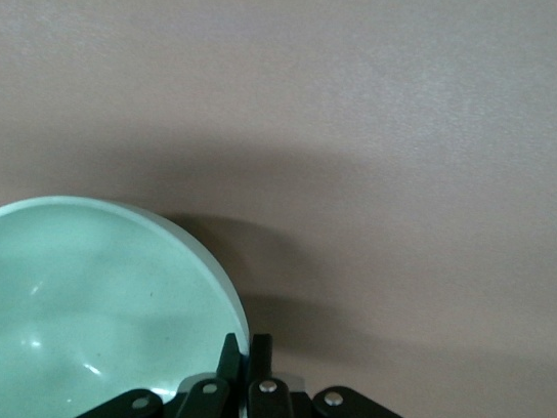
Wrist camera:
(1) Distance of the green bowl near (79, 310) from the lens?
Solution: 7.3 inches.
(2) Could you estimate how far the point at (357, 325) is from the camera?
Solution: 7.3 inches.
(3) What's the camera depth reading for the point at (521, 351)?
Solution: 7.1 inches.
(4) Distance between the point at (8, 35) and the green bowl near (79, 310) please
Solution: 5.2 inches.
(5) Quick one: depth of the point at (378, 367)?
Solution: 7.4 inches.
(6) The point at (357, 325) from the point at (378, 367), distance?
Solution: 0.9 inches.
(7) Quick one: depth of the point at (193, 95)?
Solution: 6.9 inches.
